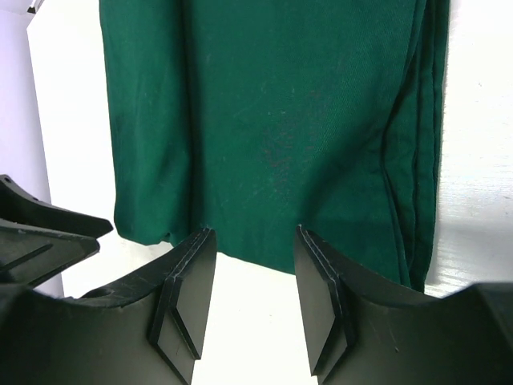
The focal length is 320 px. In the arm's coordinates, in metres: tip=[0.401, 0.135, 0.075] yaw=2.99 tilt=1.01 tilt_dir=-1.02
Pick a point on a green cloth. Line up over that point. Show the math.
Green cloth: at (266, 116)
Spot straight below the gripper: (316, 212)
Error right in the picture ≈ -0.042 m
Error up in the picture ≈ 0.057 m
Picture right, in the arm's axes = (cos(yaw), sin(yaw)) = (cos(2.99), sin(2.99)) = (-0.989, 0.151)
Picture up, in the arm's axes = (-sin(yaw), cos(yaw)) = (-0.151, -0.989)
Move = error right × picture right + error up × picture up = -0.042 × (-0.989, 0.151) + 0.057 × (-0.151, -0.989) = (0.033, -0.063) m
Goal = tip + move = (0.401, 0.135) + (0.033, -0.063) = (0.434, 0.072) m
Length of the move = √(0.033² + (-0.063)²) = 0.071 m
Lined up before the move (within 0.02 m)? 0.071 ≥ 0.02, so no
